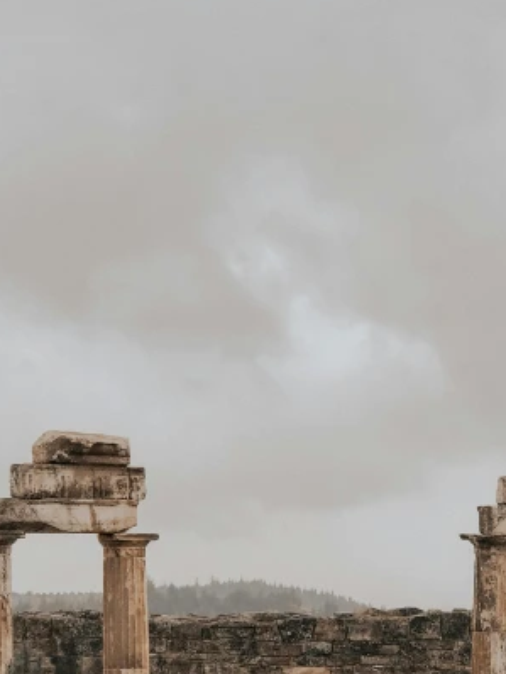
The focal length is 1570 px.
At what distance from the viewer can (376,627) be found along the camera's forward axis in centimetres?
3110

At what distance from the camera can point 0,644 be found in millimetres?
17219

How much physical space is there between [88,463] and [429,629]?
15763 millimetres

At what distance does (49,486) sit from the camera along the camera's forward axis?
16588 millimetres

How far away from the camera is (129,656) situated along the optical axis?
17.0 m

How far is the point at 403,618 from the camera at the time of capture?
3102cm

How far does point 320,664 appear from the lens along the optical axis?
1228 inches

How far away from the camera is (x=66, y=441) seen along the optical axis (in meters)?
16.7

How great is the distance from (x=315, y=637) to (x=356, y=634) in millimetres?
852

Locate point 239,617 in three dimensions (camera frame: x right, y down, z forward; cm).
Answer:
(-29, 576, 3211)

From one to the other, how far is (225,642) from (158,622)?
4.79 ft

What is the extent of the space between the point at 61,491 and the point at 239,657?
1610 centimetres

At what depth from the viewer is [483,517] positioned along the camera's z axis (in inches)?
780

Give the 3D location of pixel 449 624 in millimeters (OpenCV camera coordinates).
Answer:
(3910, 5714, 30975)

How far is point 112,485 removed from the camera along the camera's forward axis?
16.8 meters

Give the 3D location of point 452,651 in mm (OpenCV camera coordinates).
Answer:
(3948, 6206, 30703)
